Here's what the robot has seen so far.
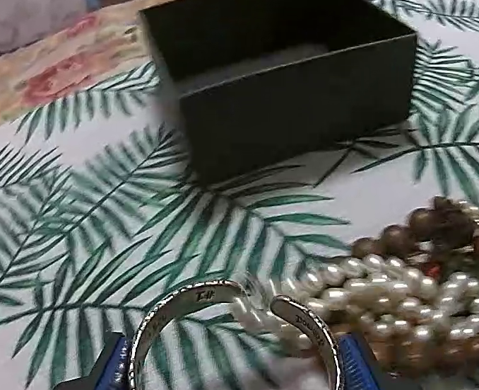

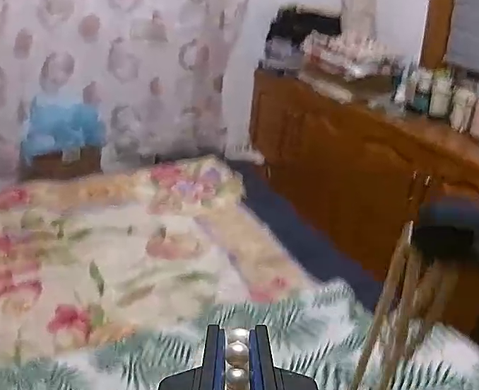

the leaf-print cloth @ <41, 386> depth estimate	60 cm
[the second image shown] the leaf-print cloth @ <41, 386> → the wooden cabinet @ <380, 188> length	133 cm
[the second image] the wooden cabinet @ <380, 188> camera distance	157 cm
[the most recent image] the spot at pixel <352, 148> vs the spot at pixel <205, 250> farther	the spot at pixel <352, 148>
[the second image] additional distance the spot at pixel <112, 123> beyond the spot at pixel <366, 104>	31 cm
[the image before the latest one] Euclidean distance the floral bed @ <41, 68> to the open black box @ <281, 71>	111 cm
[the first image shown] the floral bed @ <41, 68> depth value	109 cm
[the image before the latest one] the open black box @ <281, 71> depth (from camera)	19 cm
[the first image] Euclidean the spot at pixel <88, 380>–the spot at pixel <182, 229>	12 cm
